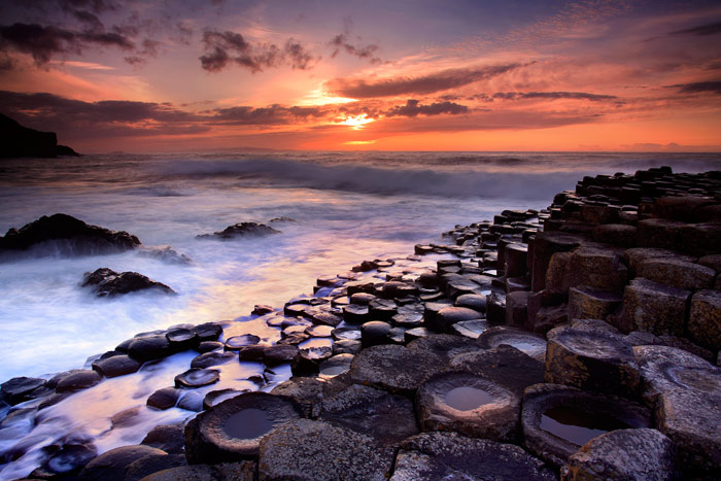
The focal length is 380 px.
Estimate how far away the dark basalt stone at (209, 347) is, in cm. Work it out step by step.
Edges: (195, 350), (223, 344)
True size ≈ 31.8 cm
Apparent size = √((223 − 195)² + (350 − 344)²) = 29 px
Distance = focal length × true size / apparent size = 380 × 31.8 / 29 = 416.7 cm
